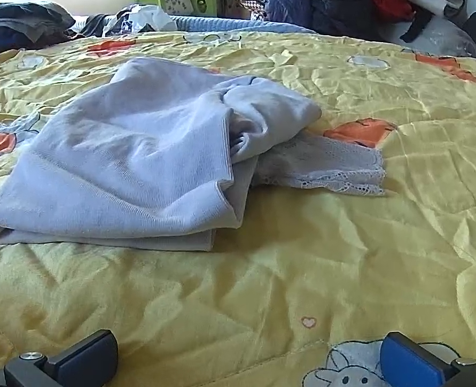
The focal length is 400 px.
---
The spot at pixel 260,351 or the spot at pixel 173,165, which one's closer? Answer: the spot at pixel 260,351
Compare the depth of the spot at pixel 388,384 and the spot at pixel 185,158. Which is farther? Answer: the spot at pixel 185,158
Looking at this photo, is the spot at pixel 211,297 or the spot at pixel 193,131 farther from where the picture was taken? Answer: the spot at pixel 193,131
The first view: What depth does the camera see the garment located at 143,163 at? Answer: 221 millimetres
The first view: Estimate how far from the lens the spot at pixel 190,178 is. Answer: 203 millimetres
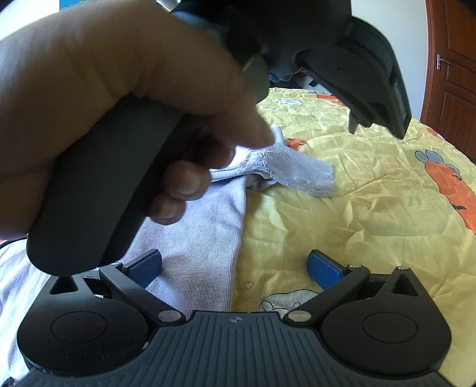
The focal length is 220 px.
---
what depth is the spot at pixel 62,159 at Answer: 52 millimetres
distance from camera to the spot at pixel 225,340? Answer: 45 millimetres
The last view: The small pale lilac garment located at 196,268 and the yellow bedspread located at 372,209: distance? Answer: 169 millimetres
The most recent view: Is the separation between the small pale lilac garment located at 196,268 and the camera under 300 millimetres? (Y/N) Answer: Y
